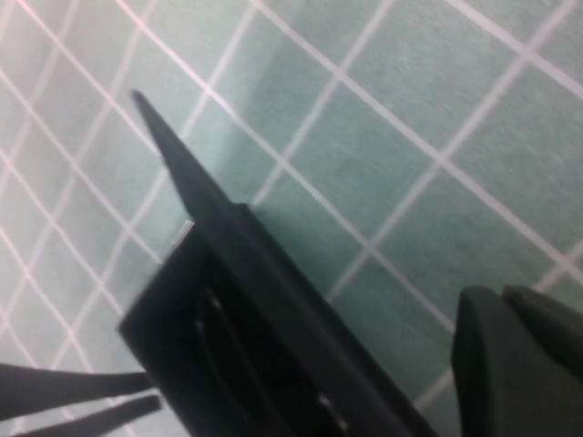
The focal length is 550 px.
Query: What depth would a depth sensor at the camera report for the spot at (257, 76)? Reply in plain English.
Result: That's 22 cm.
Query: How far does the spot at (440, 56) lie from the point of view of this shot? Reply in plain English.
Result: Roughly 18 cm from the viewpoint.
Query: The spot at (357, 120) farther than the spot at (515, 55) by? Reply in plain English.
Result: Around 3 cm, I think.
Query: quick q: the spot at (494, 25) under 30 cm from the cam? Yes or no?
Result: yes
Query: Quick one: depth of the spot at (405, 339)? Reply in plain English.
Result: Somewhere near 19 cm.
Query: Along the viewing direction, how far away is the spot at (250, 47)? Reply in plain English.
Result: About 22 cm from the camera.
